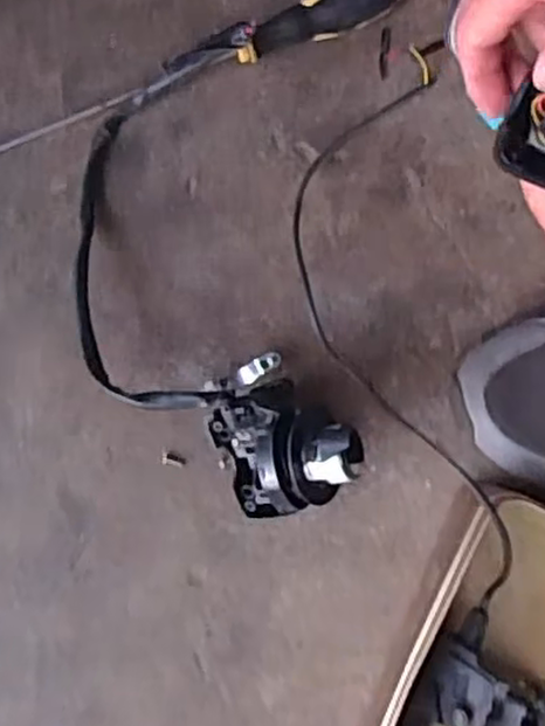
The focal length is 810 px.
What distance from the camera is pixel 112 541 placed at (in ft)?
1.531

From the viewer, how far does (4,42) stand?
0.482m

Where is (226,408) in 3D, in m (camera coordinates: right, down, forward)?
(-0.024, 0.019, 0.423)

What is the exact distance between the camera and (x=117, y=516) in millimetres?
466

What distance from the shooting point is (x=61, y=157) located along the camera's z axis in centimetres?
46.8

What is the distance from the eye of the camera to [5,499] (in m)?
0.470

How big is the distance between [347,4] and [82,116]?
0.175m

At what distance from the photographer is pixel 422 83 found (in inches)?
18.81

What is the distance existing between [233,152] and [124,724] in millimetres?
316

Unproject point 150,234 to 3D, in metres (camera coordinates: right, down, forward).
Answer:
(-0.074, -0.080, 0.478)

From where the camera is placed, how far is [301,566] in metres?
0.465

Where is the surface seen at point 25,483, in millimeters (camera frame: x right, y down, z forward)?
(-140, 63, 470)

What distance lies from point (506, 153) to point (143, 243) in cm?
22.1

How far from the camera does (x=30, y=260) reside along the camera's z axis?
0.476m

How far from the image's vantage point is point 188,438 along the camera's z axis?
1.536ft

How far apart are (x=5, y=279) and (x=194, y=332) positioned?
118mm
